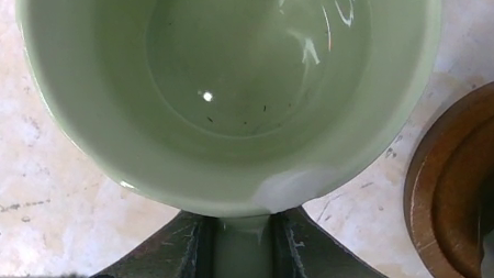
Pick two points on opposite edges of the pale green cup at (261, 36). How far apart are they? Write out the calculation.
Physical span ~ 8.3 cm
Edge pixels: (24, 36), (438, 36)
Apparent span = 438 - 24 = 414 px
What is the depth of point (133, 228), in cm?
22.1
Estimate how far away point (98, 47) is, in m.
0.11
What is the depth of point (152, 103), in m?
0.13
